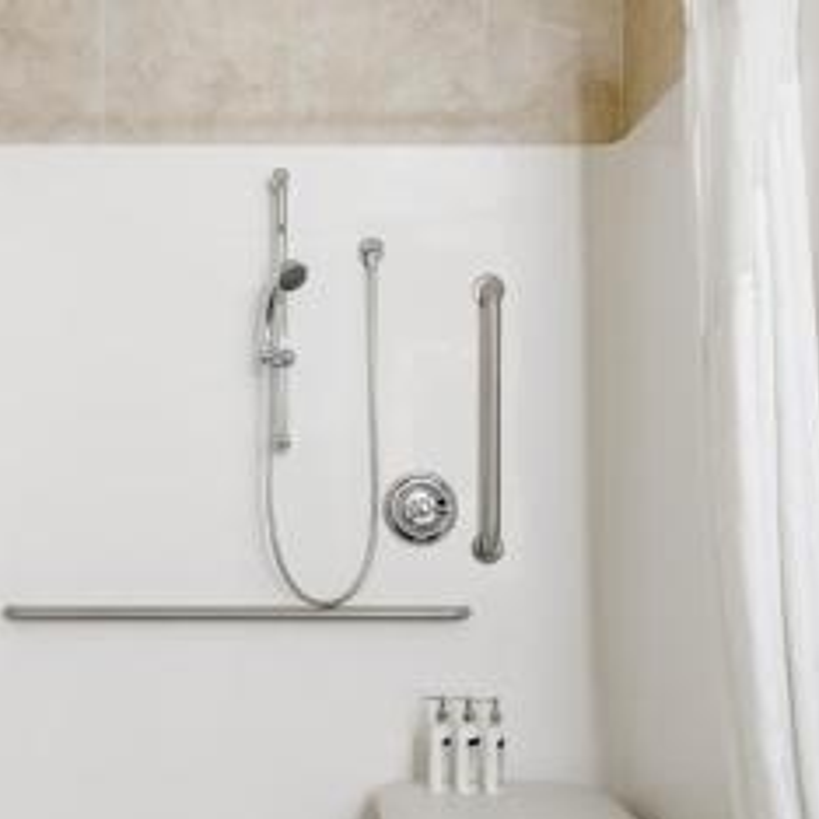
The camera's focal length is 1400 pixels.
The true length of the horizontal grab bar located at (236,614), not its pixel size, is 3.5 ft.
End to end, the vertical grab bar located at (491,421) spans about 2.2 ft.
